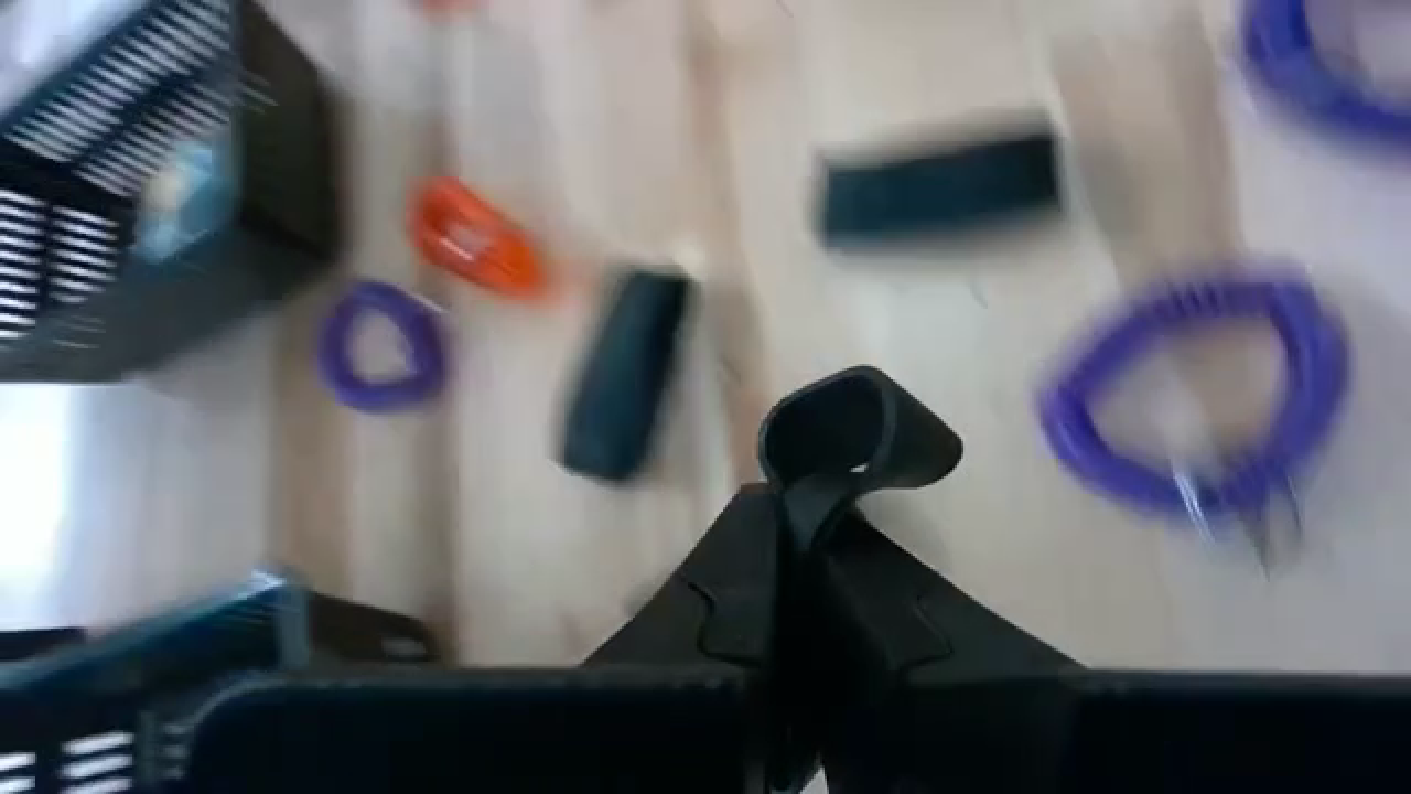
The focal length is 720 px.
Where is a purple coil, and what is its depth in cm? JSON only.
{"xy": [1193, 305], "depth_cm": 14.3}
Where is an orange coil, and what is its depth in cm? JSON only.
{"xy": [472, 241], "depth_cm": 21.5}
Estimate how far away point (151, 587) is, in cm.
26.2
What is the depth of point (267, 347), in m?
0.264
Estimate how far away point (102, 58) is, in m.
0.259
